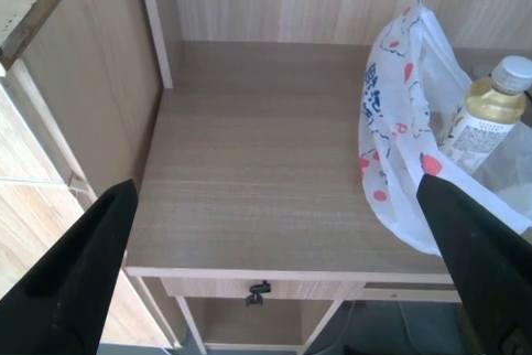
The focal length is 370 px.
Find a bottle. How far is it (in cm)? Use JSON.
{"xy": [490, 110], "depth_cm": 40.4}
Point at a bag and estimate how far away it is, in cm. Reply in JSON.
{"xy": [416, 82], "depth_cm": 43.1}
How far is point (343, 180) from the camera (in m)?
0.510
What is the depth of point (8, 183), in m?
0.377
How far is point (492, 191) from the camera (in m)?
0.494
